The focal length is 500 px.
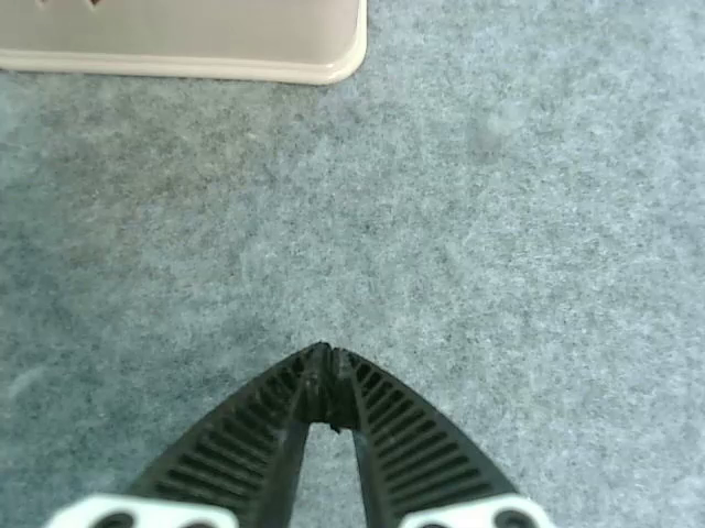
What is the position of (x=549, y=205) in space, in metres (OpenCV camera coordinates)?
(0.064, -0.021, 0.174)

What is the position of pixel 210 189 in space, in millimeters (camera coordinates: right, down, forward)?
(-52, -25, 167)

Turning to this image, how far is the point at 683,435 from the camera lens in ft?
0.499

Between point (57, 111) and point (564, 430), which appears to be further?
point (57, 111)

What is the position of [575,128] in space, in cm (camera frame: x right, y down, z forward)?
(7.8, -5.1, 18.5)

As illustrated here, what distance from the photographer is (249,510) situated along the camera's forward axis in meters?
0.077

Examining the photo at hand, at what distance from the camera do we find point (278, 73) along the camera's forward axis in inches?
7.11

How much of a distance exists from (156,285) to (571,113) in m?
0.159

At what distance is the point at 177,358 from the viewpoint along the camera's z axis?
149mm

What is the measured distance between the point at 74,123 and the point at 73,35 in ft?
0.094

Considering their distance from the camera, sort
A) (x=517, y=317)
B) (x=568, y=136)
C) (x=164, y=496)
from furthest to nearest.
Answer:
(x=568, y=136), (x=517, y=317), (x=164, y=496)

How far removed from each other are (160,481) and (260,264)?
8.8 cm

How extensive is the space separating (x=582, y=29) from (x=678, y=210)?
83mm

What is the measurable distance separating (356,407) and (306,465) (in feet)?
0.169

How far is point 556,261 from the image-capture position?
0.550 ft

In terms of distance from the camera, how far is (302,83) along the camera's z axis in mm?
183

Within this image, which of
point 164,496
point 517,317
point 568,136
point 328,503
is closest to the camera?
point 164,496

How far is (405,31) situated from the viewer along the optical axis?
195 mm

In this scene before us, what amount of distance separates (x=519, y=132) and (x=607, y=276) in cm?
6.0

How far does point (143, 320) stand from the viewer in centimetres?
15.2

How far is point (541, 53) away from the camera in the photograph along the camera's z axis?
0.195m

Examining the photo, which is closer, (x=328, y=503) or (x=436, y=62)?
(x=328, y=503)
